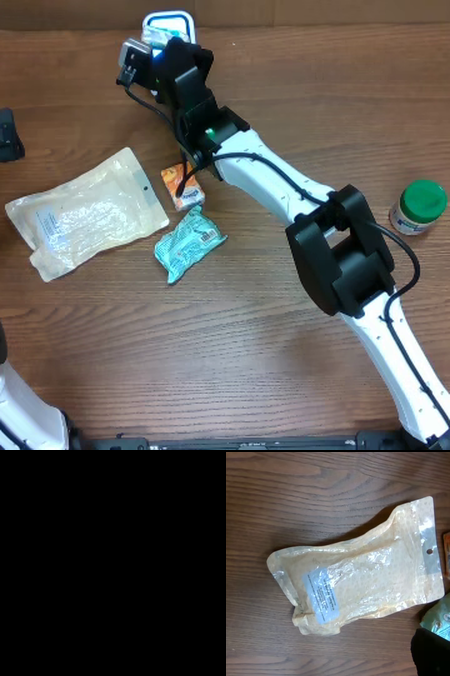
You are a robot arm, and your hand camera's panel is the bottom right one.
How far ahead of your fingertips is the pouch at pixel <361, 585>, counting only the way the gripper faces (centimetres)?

15.8 centimetres

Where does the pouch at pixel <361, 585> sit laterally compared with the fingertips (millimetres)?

62 millimetres right

